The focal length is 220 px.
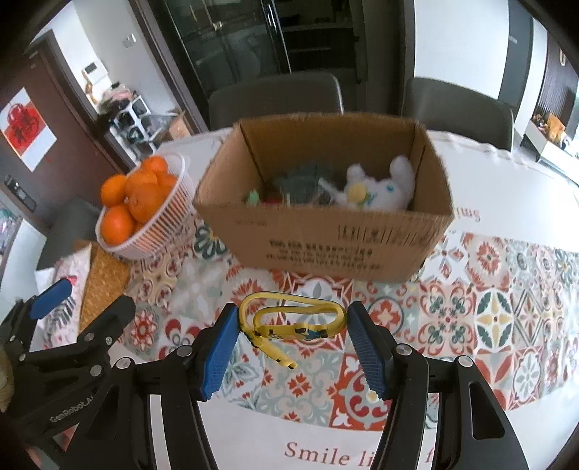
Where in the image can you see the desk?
(507,170)

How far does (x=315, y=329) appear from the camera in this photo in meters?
0.115

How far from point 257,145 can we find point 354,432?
0.397 m

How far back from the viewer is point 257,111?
502mm

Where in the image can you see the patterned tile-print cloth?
(489, 307)

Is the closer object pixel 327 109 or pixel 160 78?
pixel 327 109

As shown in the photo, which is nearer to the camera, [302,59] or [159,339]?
[159,339]

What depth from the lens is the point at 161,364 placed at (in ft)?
0.197

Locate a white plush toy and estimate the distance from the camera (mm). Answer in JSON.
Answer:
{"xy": [376, 191], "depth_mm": 253}

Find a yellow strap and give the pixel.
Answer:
[290,321]

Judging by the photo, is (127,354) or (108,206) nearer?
(127,354)

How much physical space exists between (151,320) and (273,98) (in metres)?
0.560

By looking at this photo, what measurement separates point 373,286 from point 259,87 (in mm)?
532

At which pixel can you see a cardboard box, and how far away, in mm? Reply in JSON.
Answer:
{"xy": [326, 235], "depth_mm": 196}

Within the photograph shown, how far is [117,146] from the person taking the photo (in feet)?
4.201

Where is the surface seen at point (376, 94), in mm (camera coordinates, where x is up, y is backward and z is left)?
(1072, -1195, -580)

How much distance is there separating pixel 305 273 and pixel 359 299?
8.1 cm

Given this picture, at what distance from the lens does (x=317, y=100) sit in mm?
449

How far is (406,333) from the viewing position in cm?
23.9

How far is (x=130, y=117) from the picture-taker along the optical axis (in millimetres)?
1112

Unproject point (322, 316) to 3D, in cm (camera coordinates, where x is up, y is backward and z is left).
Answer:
(-8.6, -27.1, -3.8)

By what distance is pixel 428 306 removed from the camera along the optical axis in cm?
24.7
